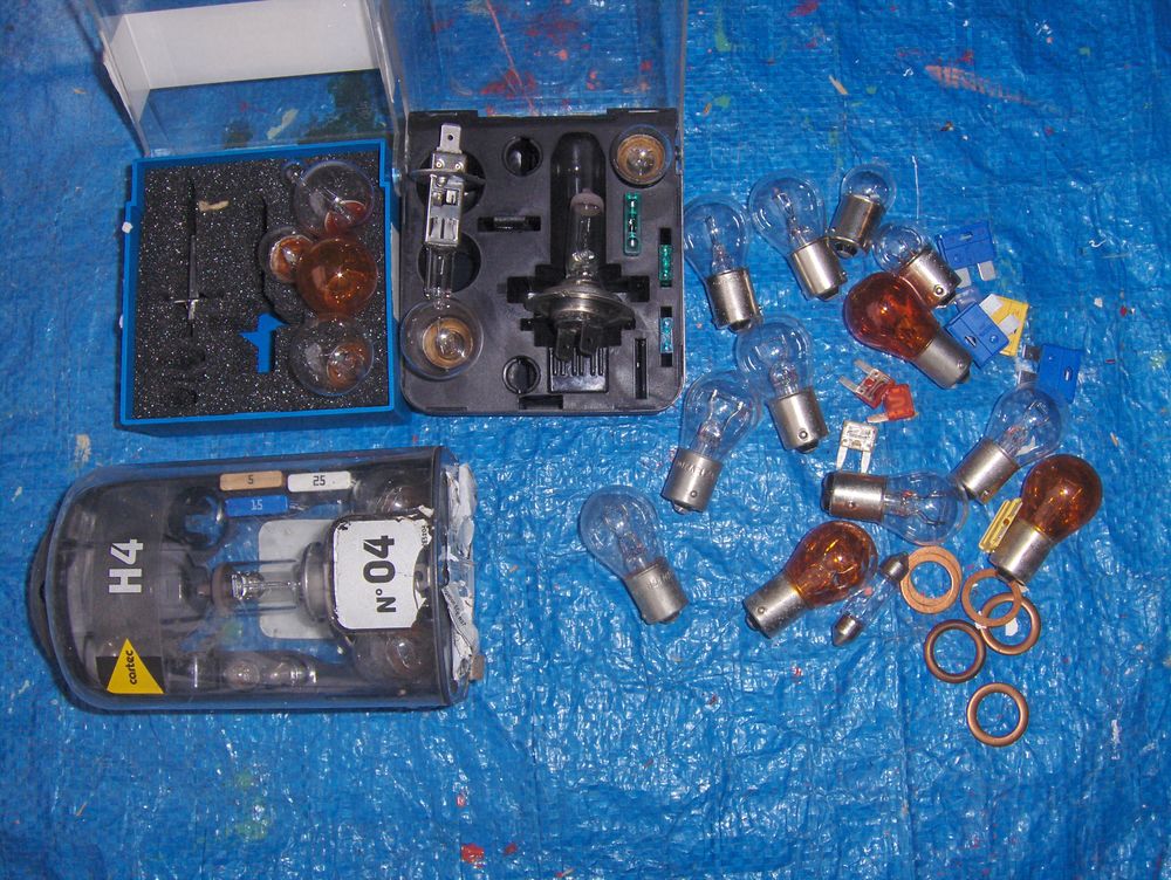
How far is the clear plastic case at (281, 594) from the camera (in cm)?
39.2
